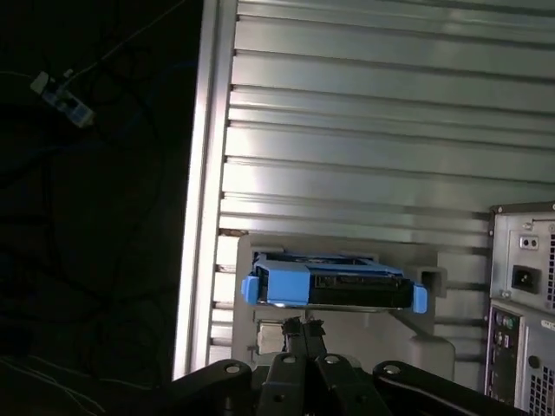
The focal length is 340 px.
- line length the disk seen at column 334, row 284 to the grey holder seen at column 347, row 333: 17.1 cm
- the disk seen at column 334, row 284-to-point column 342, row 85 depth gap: 16.1 cm
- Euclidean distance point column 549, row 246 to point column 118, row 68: 130.8 cm
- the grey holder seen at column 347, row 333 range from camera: 36.5 cm
